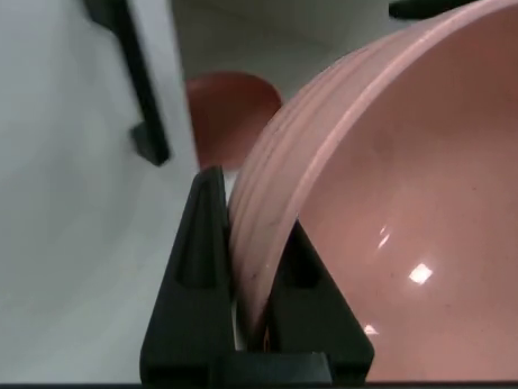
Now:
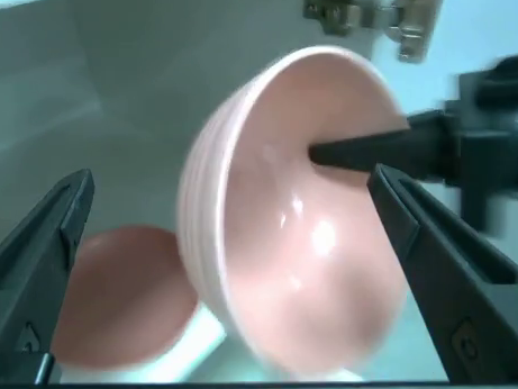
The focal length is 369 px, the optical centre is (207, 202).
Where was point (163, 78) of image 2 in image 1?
out of view
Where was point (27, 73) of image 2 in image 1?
out of view
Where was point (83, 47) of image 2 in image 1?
out of view
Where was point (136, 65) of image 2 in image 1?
out of view
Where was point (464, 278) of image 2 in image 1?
on the gripper
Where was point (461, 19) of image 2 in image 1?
out of view
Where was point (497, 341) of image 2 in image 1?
on the gripper
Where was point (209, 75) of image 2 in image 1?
out of view
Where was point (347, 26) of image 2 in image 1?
out of view
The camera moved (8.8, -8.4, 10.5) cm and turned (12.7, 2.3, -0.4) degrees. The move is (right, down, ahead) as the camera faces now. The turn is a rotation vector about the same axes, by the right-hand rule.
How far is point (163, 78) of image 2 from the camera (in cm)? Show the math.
Same point in image 1: out of view, so can't triangulate
Depth: about 53.7 cm
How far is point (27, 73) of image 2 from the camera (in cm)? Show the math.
Same point in image 1: out of view, so can't triangulate
Depth: about 60.0 cm
